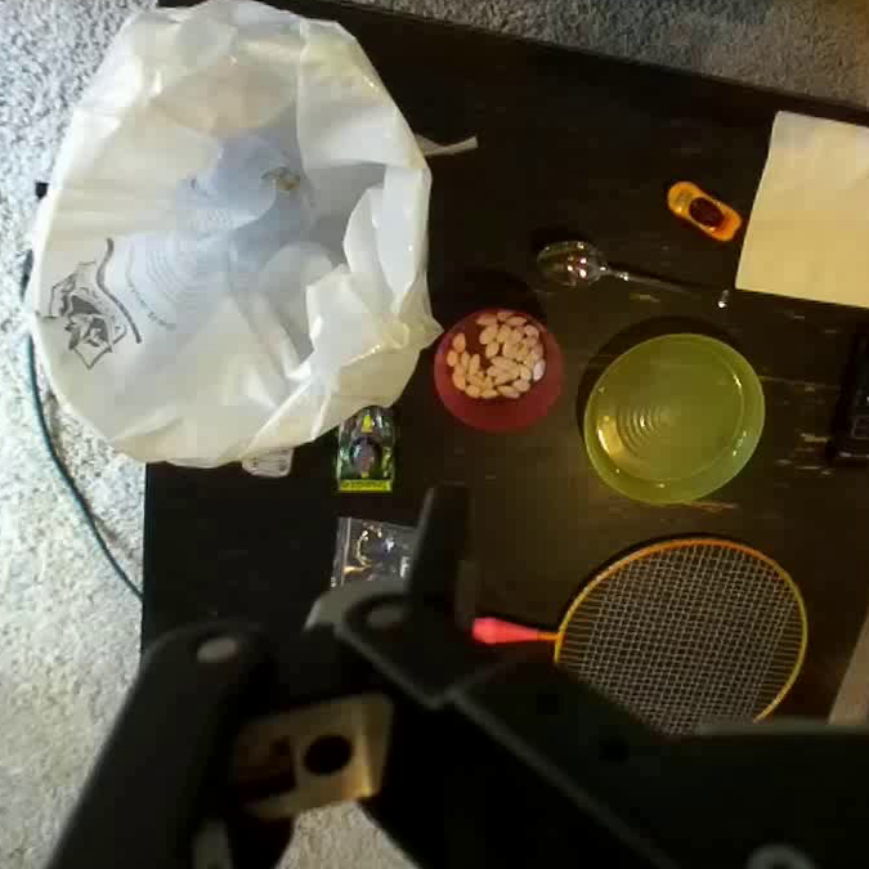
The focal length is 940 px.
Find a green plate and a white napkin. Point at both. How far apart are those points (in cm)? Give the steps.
Green plate: pixel (676, 403), depth ~ 94.6 cm
White napkin: pixel (847, 178), depth ~ 87.8 cm
Gap across the image ~ 25.7 cm
Depth gap = 94.6 - 87.8 = 6.8 cm
Total distance = sqrt(gap across the image**2 + depth gap**2) = sqrt(25.7**2 + 6.8**2) = 26.6 cm
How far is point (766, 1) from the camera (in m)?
1.226
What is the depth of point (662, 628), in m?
1.048
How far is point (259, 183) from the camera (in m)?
0.709
